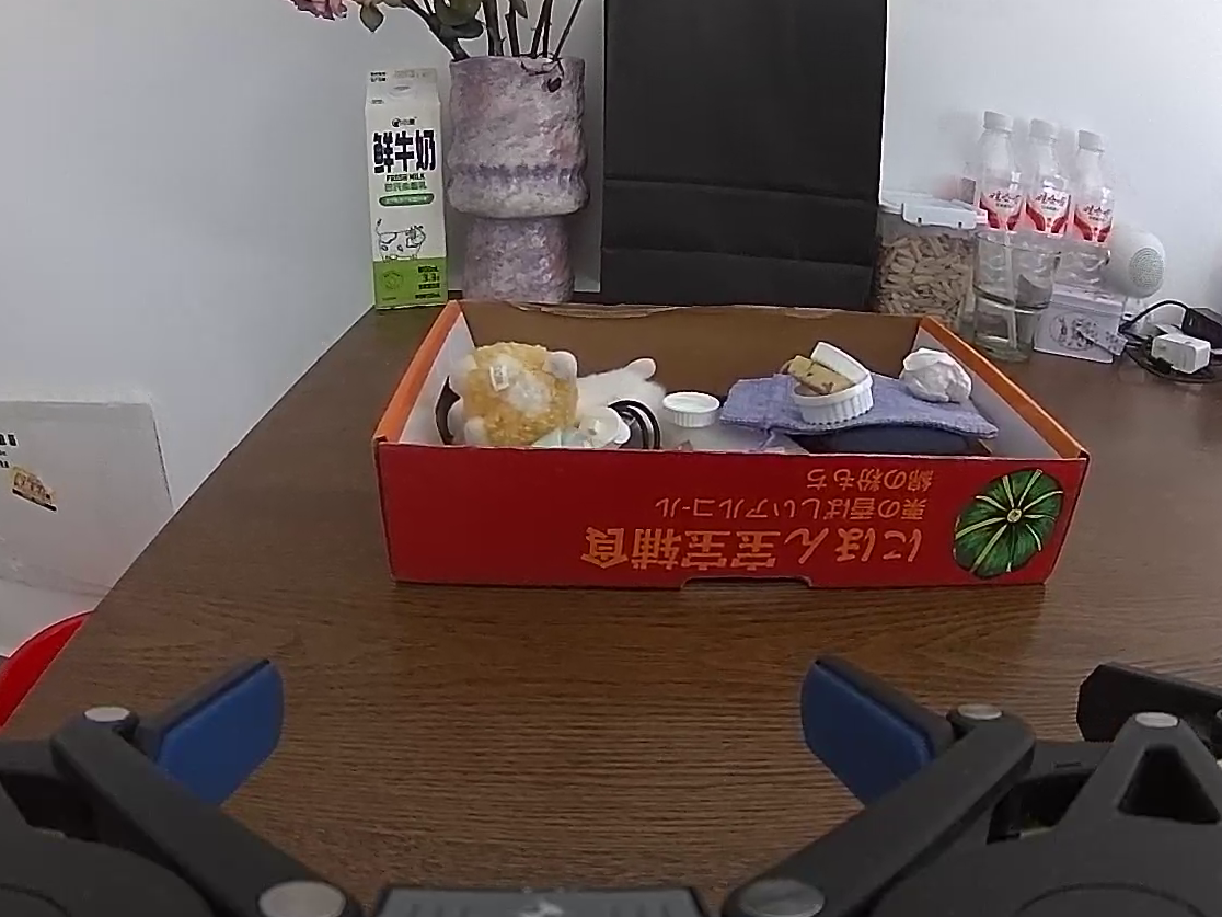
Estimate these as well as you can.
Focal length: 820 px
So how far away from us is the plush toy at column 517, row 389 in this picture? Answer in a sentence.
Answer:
From where the picture was taken, the plush toy at column 517, row 389 is about 37.2 centimetres away.
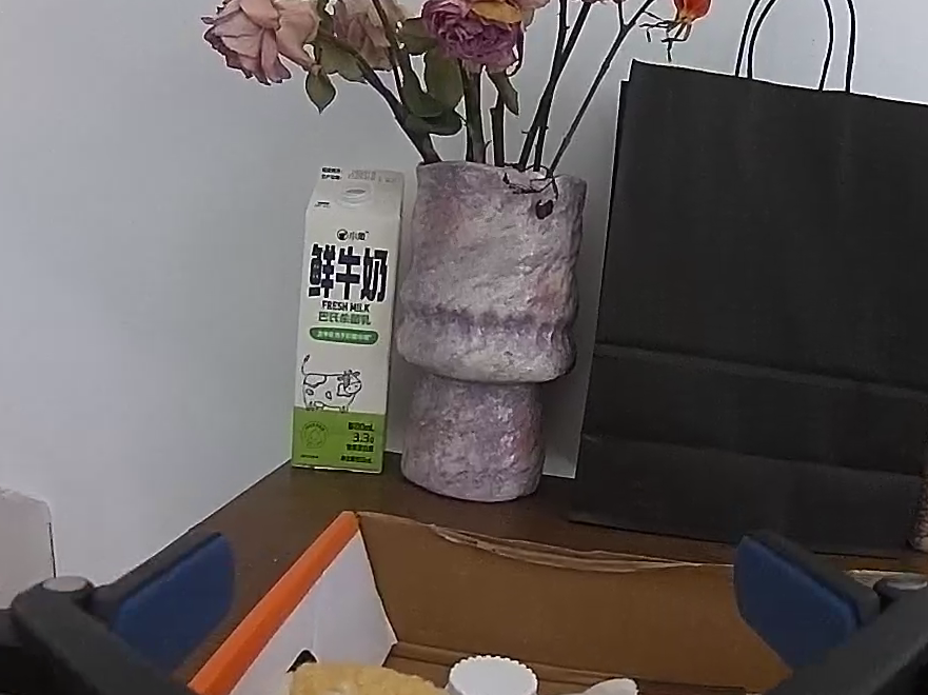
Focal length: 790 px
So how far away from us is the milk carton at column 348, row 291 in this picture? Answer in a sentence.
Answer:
From where the picture was taken, the milk carton at column 348, row 291 is about 58.8 centimetres away.
